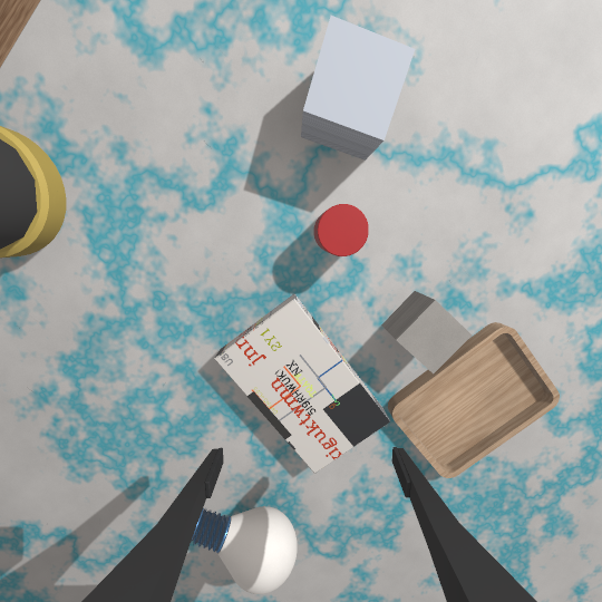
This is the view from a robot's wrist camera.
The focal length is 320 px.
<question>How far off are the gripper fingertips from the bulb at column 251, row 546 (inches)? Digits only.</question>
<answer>5.1</answer>
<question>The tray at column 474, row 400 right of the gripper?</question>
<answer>Yes.</answer>
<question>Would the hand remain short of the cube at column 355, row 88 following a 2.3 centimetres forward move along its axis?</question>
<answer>Yes.</answer>
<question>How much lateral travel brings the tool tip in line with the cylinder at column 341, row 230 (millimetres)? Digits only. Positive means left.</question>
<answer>-22</answer>
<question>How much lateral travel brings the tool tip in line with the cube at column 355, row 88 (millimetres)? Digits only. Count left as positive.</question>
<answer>-27</answer>
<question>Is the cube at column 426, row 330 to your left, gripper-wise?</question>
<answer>No.</answer>
